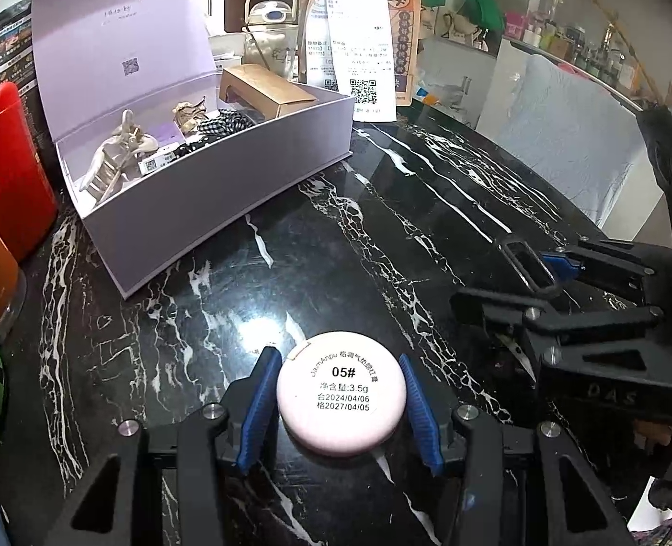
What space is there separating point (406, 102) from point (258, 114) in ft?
0.826

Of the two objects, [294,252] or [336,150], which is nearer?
[294,252]

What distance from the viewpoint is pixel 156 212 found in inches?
5.26

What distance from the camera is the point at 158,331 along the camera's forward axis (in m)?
0.130

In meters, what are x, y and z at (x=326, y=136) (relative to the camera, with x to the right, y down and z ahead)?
(-0.008, -0.108, 0.216)

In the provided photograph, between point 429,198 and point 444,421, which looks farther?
point 429,198

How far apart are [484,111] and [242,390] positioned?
1.935 m

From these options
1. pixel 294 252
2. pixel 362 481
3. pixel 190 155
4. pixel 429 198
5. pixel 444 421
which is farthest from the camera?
pixel 429 198

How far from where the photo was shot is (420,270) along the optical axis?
17.1 cm

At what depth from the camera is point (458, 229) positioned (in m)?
0.202

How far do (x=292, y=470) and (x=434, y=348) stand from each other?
0.088 meters

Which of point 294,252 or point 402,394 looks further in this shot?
point 294,252

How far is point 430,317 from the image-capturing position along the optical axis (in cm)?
15.0

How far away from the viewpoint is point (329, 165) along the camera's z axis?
0.241 meters

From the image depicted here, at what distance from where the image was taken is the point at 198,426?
0.223 ft

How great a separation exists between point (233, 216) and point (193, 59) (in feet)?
0.873

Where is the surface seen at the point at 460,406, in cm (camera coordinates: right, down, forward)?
(3.8, 4.0, 7.7)

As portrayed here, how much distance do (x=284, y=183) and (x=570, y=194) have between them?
840 millimetres

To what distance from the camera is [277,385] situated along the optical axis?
0.102 m

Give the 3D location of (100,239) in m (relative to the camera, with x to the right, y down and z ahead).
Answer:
(-0.117, -0.017, 0.110)

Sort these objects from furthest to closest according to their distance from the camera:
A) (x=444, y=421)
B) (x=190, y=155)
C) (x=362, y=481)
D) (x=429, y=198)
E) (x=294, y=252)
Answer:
1. (x=429, y=198)
2. (x=294, y=252)
3. (x=190, y=155)
4. (x=362, y=481)
5. (x=444, y=421)

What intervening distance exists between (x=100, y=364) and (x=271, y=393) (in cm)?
10.0

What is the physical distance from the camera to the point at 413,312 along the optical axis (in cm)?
15.2
